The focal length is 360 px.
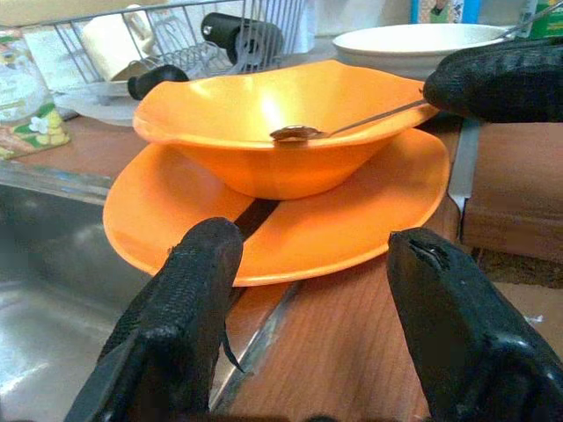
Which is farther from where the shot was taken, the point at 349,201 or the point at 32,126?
the point at 32,126

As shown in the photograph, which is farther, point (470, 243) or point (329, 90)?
point (329, 90)

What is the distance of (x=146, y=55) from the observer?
0.491m

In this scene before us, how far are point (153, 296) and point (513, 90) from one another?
0.501 ft

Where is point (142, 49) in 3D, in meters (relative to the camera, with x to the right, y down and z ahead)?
(-0.195, -0.223, 0.482)

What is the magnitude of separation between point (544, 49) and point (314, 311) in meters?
0.139

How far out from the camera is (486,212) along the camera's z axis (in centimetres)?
21.1

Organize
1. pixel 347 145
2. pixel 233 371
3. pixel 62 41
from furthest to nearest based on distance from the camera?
pixel 62 41 → pixel 347 145 → pixel 233 371

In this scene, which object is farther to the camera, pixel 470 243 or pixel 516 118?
pixel 470 243

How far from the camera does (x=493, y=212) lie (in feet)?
0.691

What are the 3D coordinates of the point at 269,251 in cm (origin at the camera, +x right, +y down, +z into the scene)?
(-0.7, 2.0, 18.0)

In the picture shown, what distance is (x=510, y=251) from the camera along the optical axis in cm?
21.9

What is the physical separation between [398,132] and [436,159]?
0.252ft

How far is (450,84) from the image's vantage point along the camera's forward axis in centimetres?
15.5

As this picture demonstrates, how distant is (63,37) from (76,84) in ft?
0.216

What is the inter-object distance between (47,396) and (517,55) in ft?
1.378

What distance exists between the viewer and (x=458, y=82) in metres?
0.152

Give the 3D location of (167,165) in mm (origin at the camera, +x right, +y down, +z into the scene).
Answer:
(-84, -33, 255)

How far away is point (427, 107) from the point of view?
0.176m

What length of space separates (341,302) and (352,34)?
34.2 cm

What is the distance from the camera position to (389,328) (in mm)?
146

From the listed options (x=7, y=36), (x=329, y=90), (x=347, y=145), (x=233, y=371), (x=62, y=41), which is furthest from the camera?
(x=62, y=41)

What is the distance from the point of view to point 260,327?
0.498 ft
